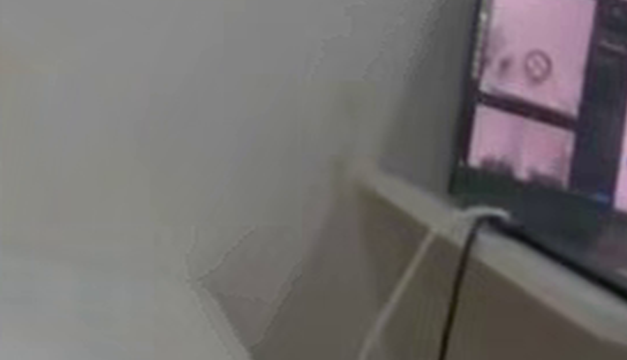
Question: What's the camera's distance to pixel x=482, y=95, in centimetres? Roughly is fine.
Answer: 74 cm.

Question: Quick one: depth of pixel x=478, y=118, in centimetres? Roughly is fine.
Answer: 73 cm.

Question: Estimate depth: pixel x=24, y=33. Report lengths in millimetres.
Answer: 642 mm.

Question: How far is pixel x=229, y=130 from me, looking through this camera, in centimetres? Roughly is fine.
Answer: 74 cm.

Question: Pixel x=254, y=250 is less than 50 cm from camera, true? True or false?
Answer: False.

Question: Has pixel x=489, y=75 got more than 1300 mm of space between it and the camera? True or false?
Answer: False.

